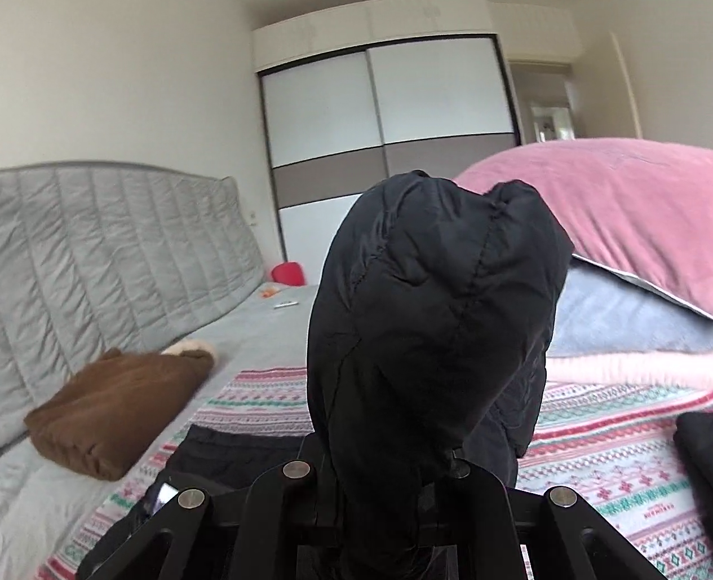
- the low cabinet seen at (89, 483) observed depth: no low cabinet visible
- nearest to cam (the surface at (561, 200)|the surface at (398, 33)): the surface at (561, 200)
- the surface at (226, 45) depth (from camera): 175 centimetres
